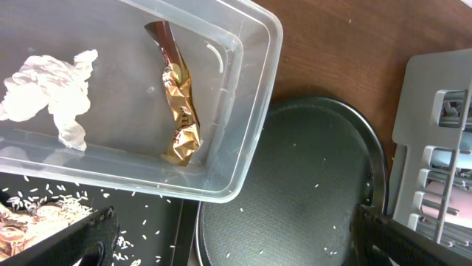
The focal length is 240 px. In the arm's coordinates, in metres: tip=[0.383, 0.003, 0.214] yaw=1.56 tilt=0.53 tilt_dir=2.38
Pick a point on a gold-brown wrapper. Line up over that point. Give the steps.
Gold-brown wrapper: pixel (184, 145)
Where the gripper would land: (172, 149)
Error right in the image ≈ 0.013 m
Error up in the image ≈ 0.005 m
Image right, in the arm's axes = (cos(yaw), sin(yaw)) = (cos(1.56), sin(1.56)) = (0.011, 1.000)
Image up, in the arm's axes = (-sin(yaw), cos(yaw)) = (-1.000, 0.011)
Move = error right × image right + error up × image up = 0.013 × (0.011, 1.000) + 0.005 × (-1.000, 0.011) = (-0.005, 0.013) m
Goal = tip + move = (0.383, 0.003) + (-0.005, 0.013) = (0.378, 0.016) m
Length of the move = √((-0.005)² + 0.013²) = 0.014 m
Lined up before the move (within 0.02 m)? 0.014 < 0.02, so yes
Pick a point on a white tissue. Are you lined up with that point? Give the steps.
White tissue: pixel (48, 83)
Where the gripper would land: (172, 149)
Error right in the image ≈ -0.110 m
Error up in the image ≈ 0.068 m
Image right, in the arm's axes = (cos(yaw), sin(yaw)) = (cos(1.56), sin(1.56)) = (0.011, 1.000)
Image up, in the arm's axes = (-sin(yaw), cos(yaw)) = (-1.000, 0.011)
Move = error right × image right + error up × image up = -0.110 × (0.011, 1.000) + 0.068 × (-1.000, 0.011) = (-0.069, -0.109) m
Goal = tip + move = (0.383, 0.003) + (-0.069, -0.109) = (0.314, -0.106) m
Length of the move = √((-0.069)² + (-0.109)²) = 0.129 m
Lined up (within 0.02 m)? 0.129 ≥ 0.02, so no
